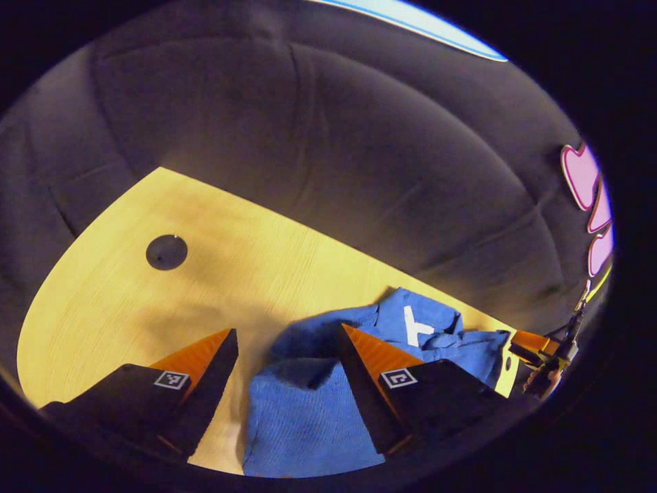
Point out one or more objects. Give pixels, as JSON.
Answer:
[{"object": "blue garment", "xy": [306, 411]}]

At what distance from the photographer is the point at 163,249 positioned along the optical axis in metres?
0.225

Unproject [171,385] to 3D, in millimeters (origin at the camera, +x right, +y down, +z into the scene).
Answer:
(-60, 65, 54)

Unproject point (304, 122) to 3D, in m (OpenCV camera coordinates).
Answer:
(-0.016, -0.131, 0.174)

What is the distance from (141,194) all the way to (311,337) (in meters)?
0.362

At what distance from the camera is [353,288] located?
30.6 centimetres

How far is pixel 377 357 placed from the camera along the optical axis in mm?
105

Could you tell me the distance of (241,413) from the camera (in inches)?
6.36

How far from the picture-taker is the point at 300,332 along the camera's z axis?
0.775 ft

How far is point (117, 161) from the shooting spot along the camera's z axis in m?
0.225

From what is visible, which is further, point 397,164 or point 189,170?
point 189,170

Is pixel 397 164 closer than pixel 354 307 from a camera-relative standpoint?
Yes

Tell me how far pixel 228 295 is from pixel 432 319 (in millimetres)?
319

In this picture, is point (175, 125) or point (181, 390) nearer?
point (181, 390)

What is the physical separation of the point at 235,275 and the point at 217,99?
235 millimetres

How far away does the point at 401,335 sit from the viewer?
10.97 inches

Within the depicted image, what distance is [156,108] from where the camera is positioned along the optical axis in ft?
0.496

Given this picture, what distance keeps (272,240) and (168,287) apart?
0.521 feet
